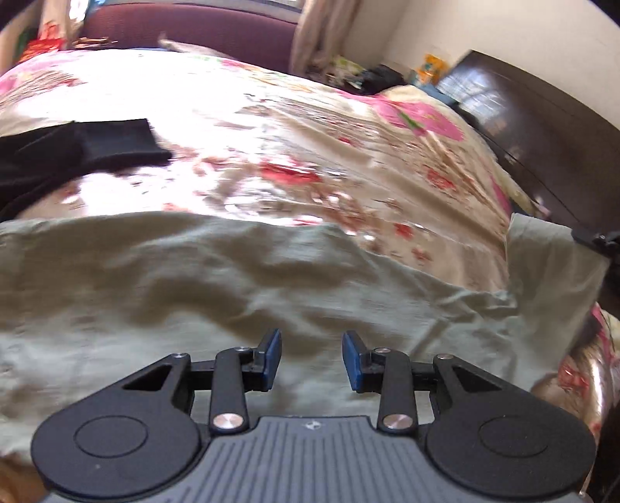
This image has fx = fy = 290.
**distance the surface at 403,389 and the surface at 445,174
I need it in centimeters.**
79.4 cm

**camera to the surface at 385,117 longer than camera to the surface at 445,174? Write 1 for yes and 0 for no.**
1

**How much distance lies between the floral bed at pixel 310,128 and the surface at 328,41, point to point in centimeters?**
174.8 cm

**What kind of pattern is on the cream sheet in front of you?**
Floral print

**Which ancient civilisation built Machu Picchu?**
The Inca

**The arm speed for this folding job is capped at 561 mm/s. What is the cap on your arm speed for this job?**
My arm speed is capped at 561 mm/s.

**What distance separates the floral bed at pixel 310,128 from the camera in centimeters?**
55.1 cm

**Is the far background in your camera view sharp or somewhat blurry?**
Somewhat blurry

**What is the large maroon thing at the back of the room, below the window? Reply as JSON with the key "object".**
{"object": "sofa"}

